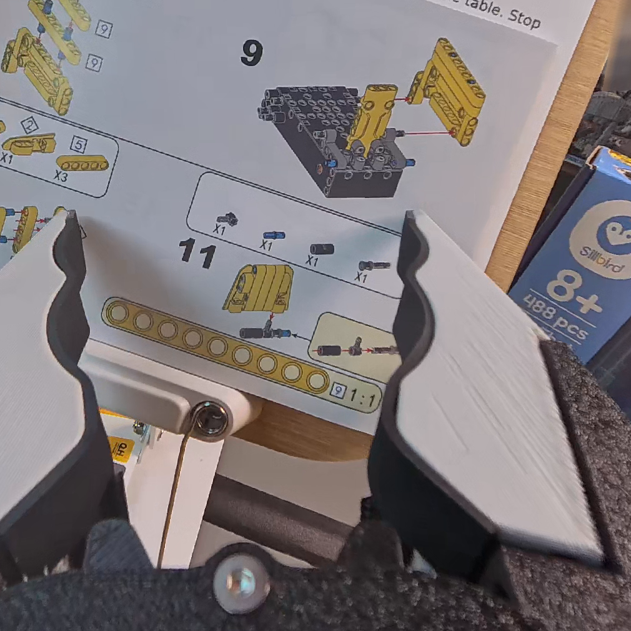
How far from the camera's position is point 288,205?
147mm

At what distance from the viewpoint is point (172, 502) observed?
291 millimetres

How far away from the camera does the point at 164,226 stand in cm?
14.6

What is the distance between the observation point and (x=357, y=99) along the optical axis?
0.14 m

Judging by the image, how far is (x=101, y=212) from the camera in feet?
0.47

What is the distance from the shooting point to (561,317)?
341 millimetres

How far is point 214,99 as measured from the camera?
0.14m

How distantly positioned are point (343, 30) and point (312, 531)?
0.28m

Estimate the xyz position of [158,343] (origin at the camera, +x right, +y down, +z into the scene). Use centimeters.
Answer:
(-5.0, 0.8, 15.4)

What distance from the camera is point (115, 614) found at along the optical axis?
5.1 centimetres

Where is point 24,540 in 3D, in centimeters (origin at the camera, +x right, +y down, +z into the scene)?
(-3.7, 2.8, 6.2)

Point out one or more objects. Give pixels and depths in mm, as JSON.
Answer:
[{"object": "open booklet", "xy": [102, 60], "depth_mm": 134}, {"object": "wooden board", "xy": [559, 114], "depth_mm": 149}]
